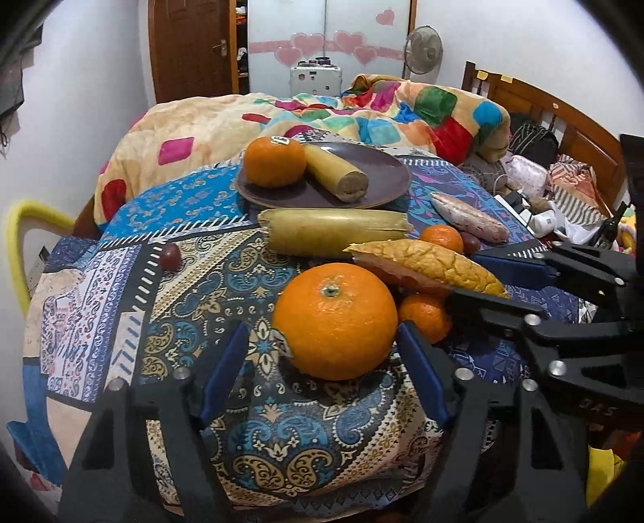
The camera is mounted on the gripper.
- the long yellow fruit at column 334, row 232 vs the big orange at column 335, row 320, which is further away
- The long yellow fruit
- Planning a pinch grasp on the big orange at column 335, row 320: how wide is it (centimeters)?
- 5.4 cm
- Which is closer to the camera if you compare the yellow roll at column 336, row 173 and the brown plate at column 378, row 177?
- The yellow roll
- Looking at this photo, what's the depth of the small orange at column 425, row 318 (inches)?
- 4.8 in
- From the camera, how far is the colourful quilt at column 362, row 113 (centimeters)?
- 62.2 cm
